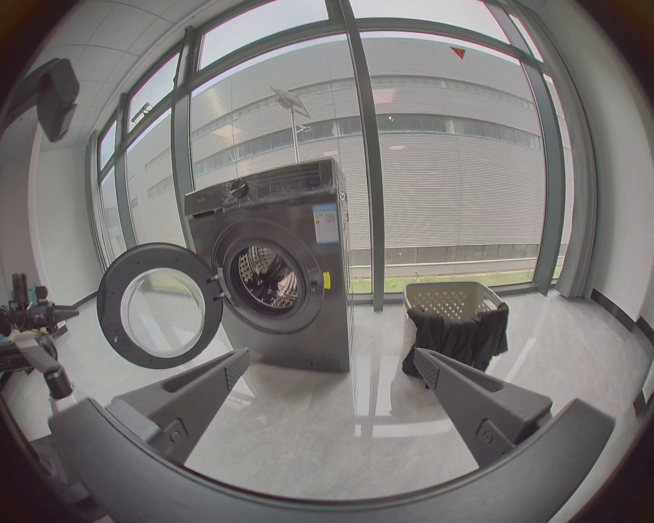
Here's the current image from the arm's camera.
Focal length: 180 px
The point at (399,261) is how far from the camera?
It's roughly 116.3cm from the lens.

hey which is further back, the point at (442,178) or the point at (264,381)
Farther: the point at (442,178)

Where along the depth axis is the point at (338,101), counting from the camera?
It's roughly 88.0cm from the lens.

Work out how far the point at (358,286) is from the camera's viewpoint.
It's 126.2cm away.

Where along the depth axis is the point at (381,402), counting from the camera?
55.9cm.

